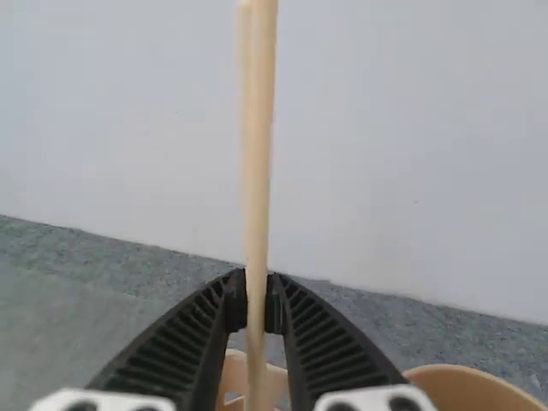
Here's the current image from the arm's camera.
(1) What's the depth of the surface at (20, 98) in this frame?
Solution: 431 mm
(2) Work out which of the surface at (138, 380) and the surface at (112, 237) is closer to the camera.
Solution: the surface at (138, 380)
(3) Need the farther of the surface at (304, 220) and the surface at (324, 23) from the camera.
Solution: the surface at (304, 220)
